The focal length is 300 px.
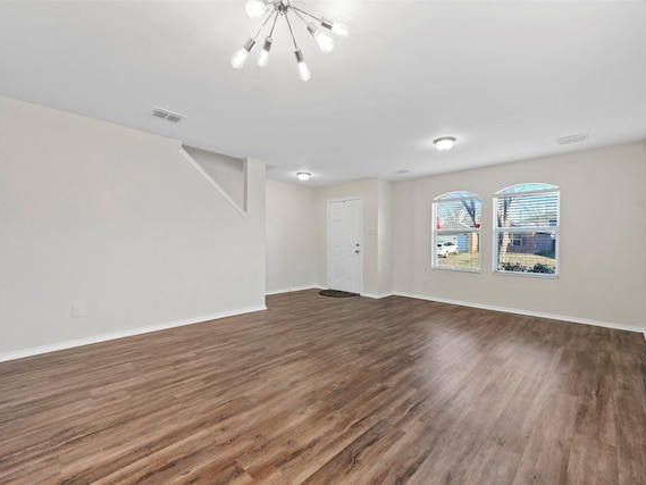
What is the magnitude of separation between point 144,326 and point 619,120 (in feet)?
20.4

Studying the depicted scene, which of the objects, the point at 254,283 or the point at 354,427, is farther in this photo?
the point at 254,283

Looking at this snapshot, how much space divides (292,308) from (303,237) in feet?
8.25

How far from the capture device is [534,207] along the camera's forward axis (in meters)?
4.91

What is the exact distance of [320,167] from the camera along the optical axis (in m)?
5.51

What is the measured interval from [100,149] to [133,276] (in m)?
1.58

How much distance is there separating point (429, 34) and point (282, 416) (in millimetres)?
2792

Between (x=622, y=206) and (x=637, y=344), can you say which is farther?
(x=622, y=206)

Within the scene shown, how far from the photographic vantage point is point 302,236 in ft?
24.4

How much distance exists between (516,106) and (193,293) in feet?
15.2

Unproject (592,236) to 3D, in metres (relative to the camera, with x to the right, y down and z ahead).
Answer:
(3.97, -0.09, 4.37)

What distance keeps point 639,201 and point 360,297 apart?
180 inches

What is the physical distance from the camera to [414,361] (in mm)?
2970

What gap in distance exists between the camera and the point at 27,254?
10.1 ft

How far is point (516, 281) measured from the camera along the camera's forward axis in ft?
16.6

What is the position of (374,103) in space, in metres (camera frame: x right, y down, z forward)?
(0.52, -1.40, 2.99)

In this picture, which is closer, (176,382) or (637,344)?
(176,382)

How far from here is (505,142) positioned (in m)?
4.07

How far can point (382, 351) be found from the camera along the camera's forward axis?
324 centimetres

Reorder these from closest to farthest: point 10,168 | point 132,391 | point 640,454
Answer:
point 640,454 < point 132,391 < point 10,168

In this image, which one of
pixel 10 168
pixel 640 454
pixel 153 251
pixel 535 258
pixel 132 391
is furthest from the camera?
pixel 535 258

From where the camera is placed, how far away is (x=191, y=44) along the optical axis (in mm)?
2144

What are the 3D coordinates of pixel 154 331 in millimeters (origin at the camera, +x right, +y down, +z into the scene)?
(-2235, 1176, 3943)
